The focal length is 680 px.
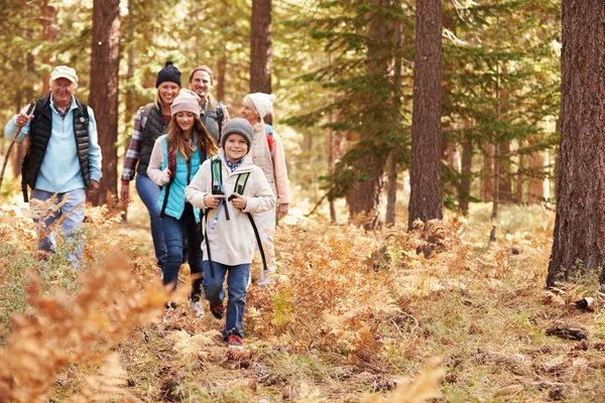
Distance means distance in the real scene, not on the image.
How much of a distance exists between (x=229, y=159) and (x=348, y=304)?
177cm

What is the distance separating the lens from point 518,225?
19.5m

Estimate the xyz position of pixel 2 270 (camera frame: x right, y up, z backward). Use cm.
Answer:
(-234, -54, -531)

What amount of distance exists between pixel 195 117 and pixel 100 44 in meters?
7.24

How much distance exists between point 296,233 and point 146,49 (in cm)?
1399

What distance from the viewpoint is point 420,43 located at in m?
10.4

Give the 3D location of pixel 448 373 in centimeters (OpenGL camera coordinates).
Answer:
(105, -124, -491)

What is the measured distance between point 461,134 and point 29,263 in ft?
30.0

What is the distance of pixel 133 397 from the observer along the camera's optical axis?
4.04m

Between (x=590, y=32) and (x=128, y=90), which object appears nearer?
(x=590, y=32)

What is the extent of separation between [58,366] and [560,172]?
19.2 ft

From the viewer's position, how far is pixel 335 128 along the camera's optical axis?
12.5m

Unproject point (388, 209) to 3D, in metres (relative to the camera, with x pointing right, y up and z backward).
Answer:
(1.70, -0.15, -13.47)

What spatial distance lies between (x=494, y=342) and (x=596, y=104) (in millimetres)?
2974

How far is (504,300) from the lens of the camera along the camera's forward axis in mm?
7332

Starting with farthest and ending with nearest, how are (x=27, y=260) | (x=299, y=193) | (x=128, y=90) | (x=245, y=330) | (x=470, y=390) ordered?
(x=299, y=193)
(x=128, y=90)
(x=245, y=330)
(x=27, y=260)
(x=470, y=390)

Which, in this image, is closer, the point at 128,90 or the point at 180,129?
the point at 180,129

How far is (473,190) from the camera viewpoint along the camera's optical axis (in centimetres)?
3394

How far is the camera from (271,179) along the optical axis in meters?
8.15

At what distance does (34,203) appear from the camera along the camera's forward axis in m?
6.45

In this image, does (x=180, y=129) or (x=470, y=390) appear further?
(x=180, y=129)

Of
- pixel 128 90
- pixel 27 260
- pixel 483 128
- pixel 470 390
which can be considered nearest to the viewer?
pixel 470 390

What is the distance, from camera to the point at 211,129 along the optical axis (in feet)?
25.2
